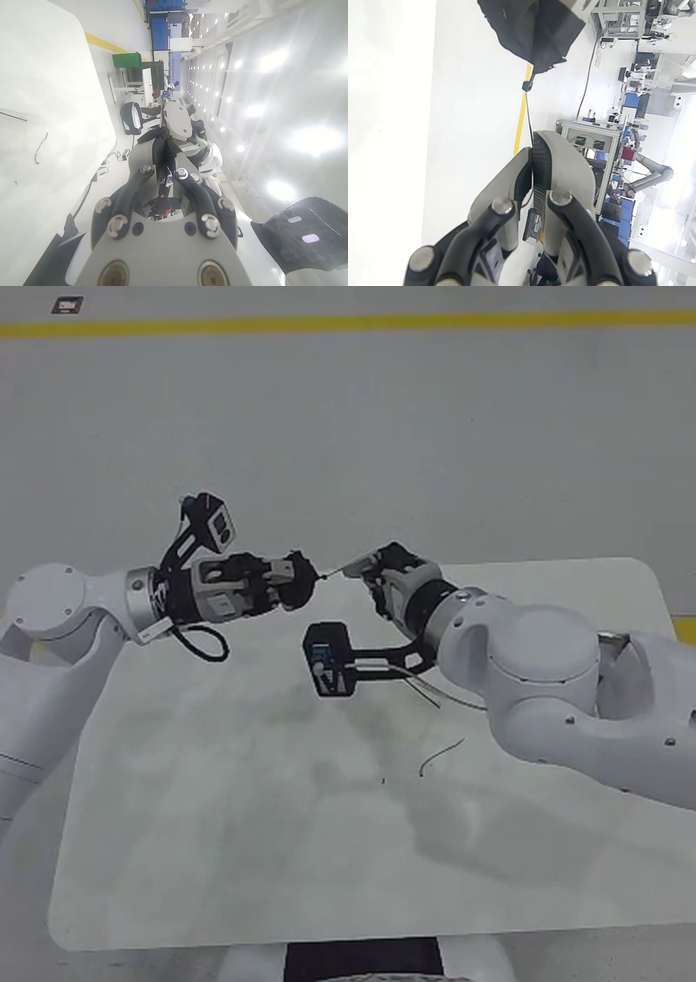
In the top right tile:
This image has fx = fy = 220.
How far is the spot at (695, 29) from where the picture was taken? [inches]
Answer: 161.7
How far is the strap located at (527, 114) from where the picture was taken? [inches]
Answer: 94.0
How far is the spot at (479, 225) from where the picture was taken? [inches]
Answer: 3.1
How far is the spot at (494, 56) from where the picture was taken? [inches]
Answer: 67.7
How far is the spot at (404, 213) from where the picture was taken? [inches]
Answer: 19.2
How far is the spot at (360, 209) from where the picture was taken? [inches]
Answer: 16.0
